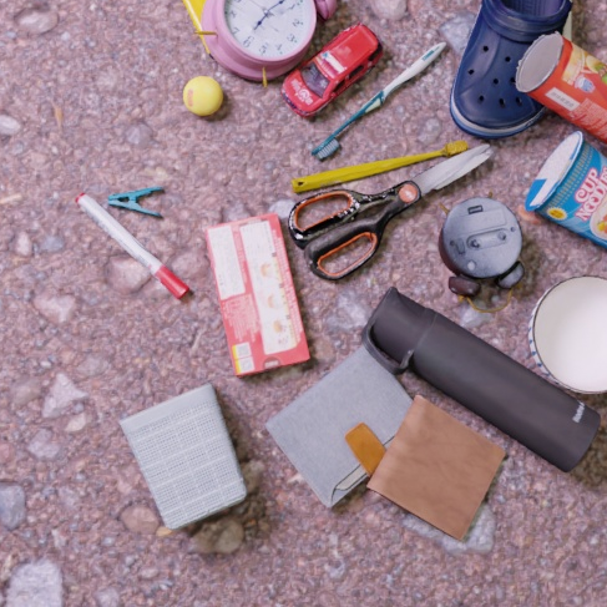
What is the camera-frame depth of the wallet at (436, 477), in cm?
111.4
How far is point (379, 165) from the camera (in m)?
1.182
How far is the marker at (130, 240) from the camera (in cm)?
114.2
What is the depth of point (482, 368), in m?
1.086
